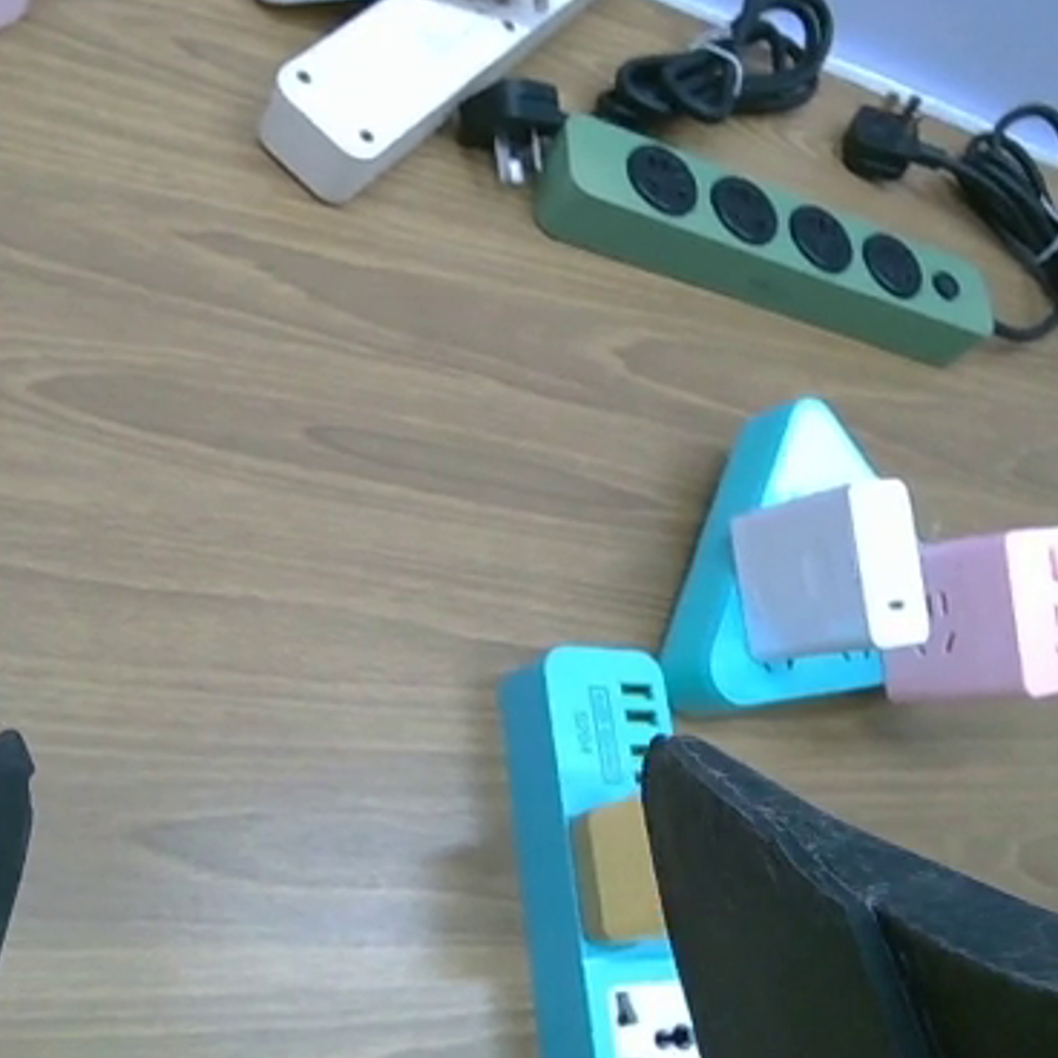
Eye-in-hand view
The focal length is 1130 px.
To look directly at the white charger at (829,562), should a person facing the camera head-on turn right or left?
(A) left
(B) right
A
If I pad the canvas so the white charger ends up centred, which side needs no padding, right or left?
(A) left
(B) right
A
